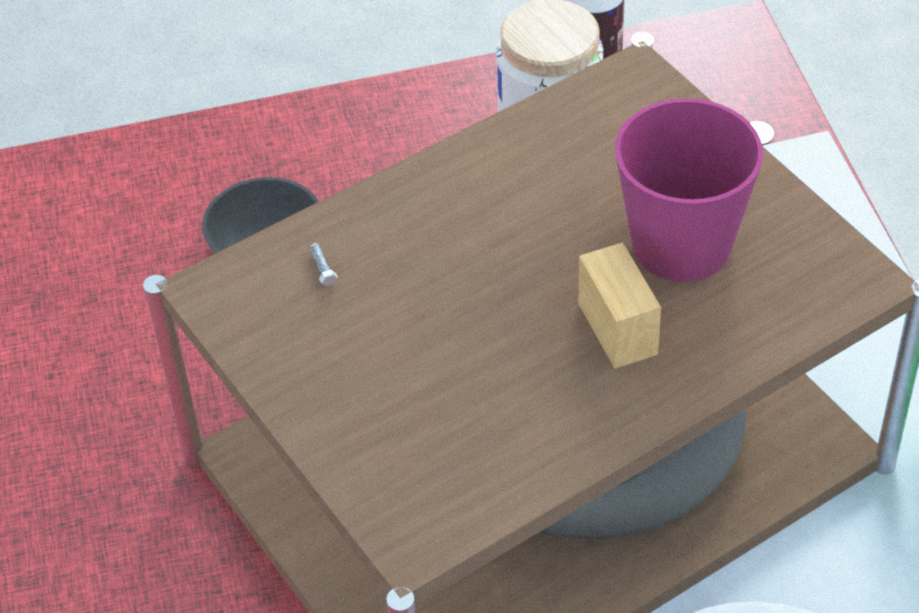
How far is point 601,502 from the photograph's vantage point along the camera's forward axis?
4.155ft

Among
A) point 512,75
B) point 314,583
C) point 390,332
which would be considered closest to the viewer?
point 390,332

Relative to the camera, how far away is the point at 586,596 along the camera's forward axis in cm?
123.2

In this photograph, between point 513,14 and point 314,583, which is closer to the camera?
point 314,583

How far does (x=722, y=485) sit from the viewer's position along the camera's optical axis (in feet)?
4.208

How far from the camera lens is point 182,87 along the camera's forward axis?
2658mm

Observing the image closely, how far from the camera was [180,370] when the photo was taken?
124.8 cm

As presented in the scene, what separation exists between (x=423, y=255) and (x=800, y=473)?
0.295 meters

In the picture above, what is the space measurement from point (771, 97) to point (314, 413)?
0.574 m

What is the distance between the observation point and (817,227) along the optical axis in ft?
3.952

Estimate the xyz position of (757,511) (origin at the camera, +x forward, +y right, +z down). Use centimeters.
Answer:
(126.9, 19.2, 13.2)

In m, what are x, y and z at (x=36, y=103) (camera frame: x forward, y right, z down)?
(2.648, -0.569, -0.274)

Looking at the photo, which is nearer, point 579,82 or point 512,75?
point 579,82

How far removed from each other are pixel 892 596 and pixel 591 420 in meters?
0.264

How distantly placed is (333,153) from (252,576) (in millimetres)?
384

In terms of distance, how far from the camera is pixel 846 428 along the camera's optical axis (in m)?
1.309

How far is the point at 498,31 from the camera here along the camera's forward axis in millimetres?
2710
